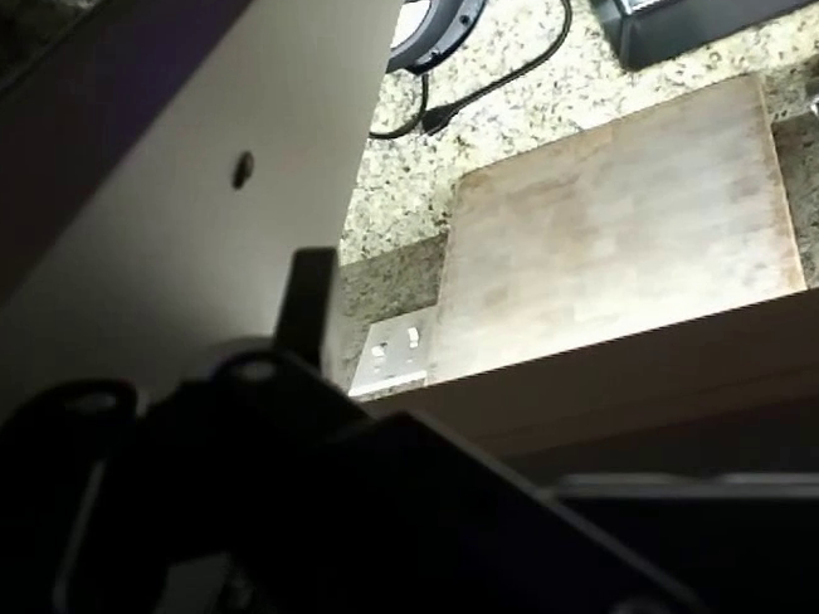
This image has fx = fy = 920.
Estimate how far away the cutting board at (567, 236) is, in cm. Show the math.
Actual span ≈ 37.5 cm
Edges: (444, 268), (781, 181)
Apparent span = √((781 - 444)² + (268 - 181)²) = 348 px
Depth = focal length × actual span / apparent span = 920 × 37.5 / 348 = 99.1 cm
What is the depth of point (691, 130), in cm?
100.3
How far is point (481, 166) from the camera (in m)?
1.17
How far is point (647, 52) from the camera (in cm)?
107.3
